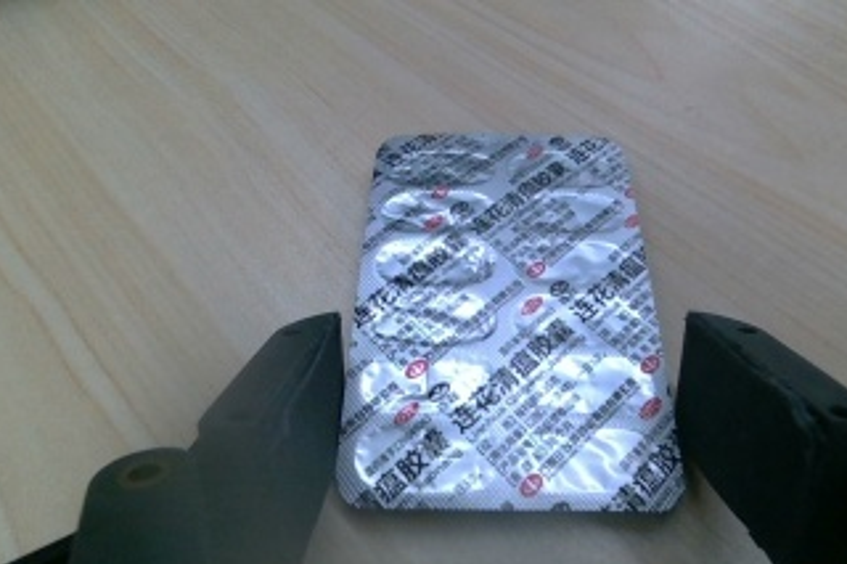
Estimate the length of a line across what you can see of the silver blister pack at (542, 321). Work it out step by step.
True span: about 5.0 cm
Endpoints: (356, 321), (655, 321)
Span in the image = 655 - 356 = 299 px
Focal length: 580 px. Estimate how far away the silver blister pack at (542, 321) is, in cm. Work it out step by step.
Distance = focal length * true span / span in the image = 580 * 5.0 / 299 = 9.7 cm
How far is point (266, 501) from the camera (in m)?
0.066
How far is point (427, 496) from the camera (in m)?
0.086
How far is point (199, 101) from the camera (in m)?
0.156
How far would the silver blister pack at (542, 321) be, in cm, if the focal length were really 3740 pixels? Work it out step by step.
Distance = focal length * true span / span in the image = 3740 * 5.0 / 299 = 62.5 cm
